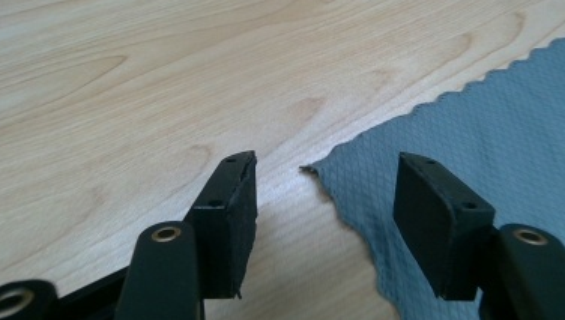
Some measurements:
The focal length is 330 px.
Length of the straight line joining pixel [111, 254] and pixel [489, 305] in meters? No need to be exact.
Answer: Approximately 0.11 metres
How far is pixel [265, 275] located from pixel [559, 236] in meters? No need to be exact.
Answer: Approximately 0.11 metres
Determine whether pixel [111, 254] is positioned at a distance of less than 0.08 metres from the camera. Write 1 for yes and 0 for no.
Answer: 0
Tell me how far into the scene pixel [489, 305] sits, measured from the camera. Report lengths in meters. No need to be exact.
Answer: Approximately 0.06 metres
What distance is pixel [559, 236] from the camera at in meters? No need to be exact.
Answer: Approximately 0.11 metres
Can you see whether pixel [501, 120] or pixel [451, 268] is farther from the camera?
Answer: Pixel [501, 120]
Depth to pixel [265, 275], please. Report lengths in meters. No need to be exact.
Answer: Approximately 0.11 metres
